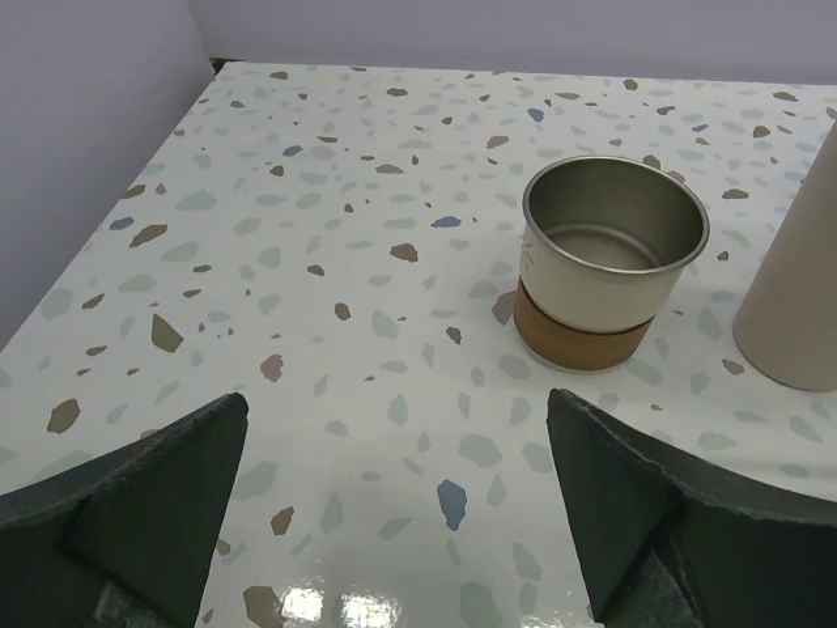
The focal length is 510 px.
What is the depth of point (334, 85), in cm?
45.5
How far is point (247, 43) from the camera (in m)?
0.500
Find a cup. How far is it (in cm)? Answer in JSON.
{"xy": [617, 228], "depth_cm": 26.3}
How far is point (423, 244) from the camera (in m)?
0.324
